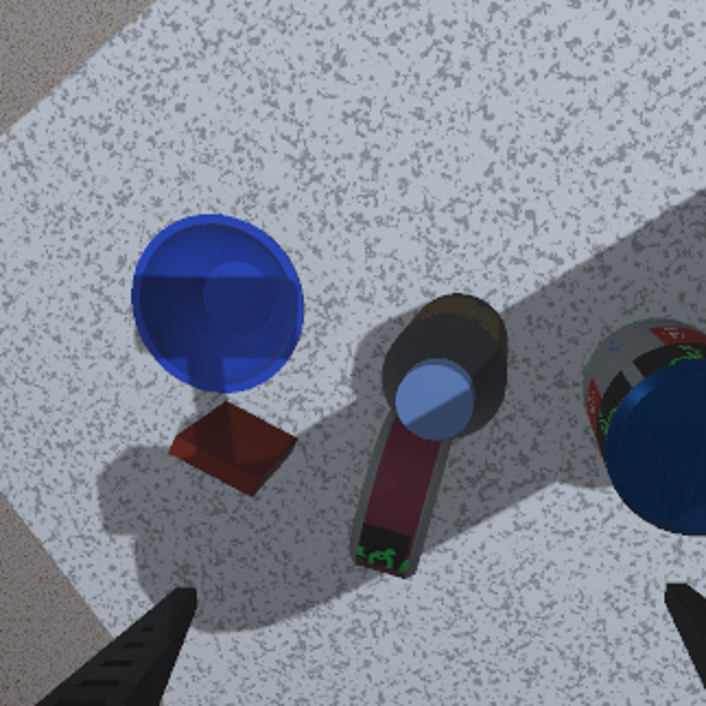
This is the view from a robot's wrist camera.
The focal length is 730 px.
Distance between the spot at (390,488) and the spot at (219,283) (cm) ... 15.6
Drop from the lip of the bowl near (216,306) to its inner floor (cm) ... 3.1
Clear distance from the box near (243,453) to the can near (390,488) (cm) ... 5.1
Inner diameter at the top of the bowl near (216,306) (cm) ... 8.3
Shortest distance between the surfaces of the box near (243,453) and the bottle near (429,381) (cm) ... 8.2
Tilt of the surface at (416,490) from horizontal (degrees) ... 25
